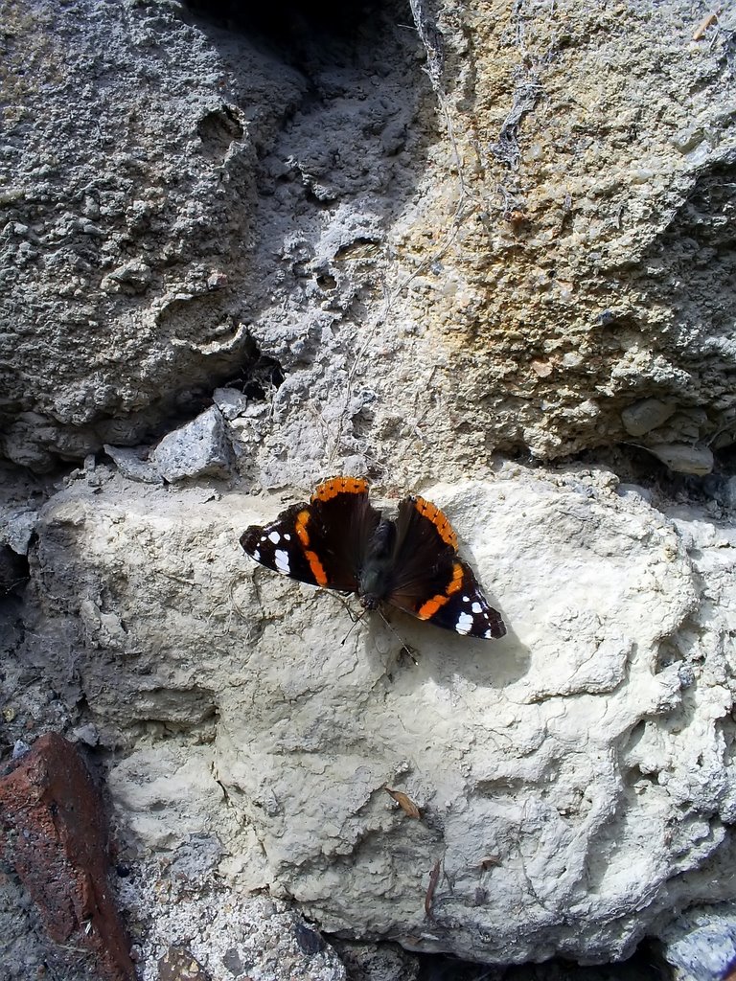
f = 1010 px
**Guess the length of the red admiral butterfly at (378,556). Tell me briefly.**
Around 2.2 in long.

**I'd like the real length of the white limestone rock at (195,449), please. Answer in a sentence.**
I'd say 0.7 in.

**Camera distance of the red admiral butterfly at (378,556)? Tell me briefly.**
8.7 in, roughly.

